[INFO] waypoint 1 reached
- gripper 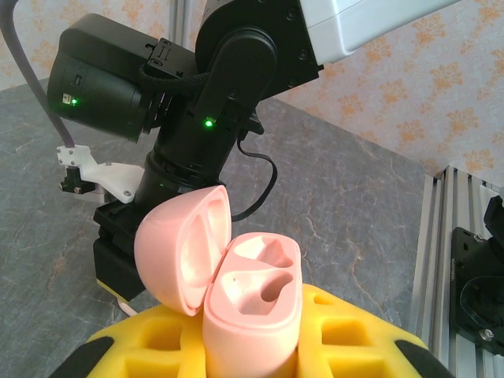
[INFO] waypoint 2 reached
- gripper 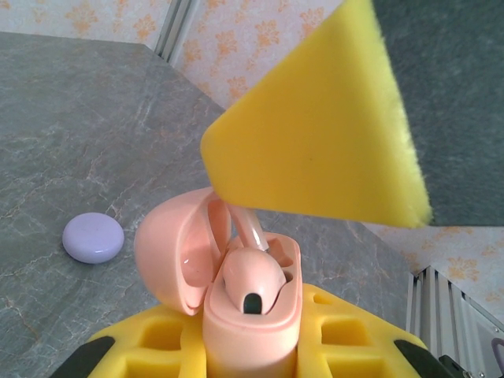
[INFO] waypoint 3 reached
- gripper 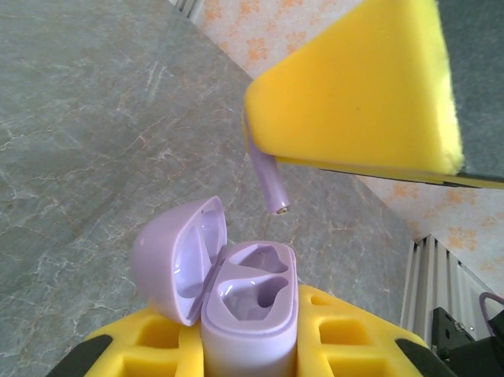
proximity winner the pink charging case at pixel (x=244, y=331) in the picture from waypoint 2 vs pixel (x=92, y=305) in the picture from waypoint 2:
the pink charging case at pixel (x=244, y=331) in the picture from waypoint 2
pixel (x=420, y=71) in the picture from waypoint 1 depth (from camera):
599 mm
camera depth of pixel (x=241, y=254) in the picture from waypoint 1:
88 mm
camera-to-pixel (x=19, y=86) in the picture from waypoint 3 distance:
288 mm
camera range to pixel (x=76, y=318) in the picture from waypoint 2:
231 mm
